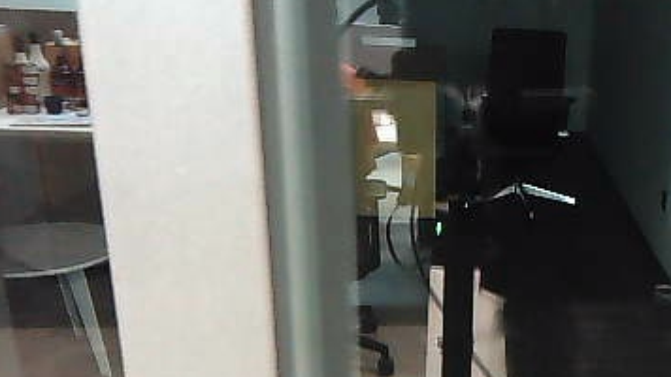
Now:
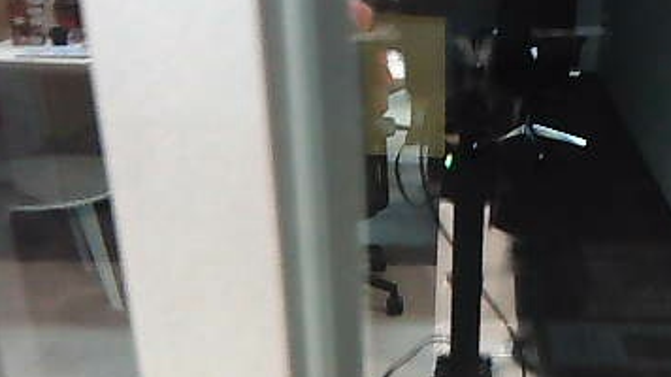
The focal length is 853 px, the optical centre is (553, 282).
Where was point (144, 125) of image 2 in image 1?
[141, 188]
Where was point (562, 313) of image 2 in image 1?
[552, 375]
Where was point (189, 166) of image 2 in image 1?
[185, 228]
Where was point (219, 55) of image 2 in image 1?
[217, 120]
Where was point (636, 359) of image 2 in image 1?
out of view
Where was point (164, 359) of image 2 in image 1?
out of view
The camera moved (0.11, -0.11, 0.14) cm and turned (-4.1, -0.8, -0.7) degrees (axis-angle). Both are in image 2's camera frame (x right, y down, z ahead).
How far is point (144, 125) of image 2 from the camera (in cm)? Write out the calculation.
Same point in image 1: (141, 188)
Lens distortion: small
With the camera's turn undone = (141, 188) rotated by (4.1, 0.8, 0.7) degrees = (153, 121)
Shift in x = 153 − 144 = 9 px, too small to triangulate
Estimated depth ≈ 18.2 cm
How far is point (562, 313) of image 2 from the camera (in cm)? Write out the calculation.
Same point in image 1: (552, 375)
Lens distortion: small
With the camera's turn undone = (552, 375) rotated by (4.1, 0.8, 0.7) degrees = (563, 314)
Shift in x = 563 − 562 = 1 px, too small to triangulate
Estimated depth ≈ 135.4 cm
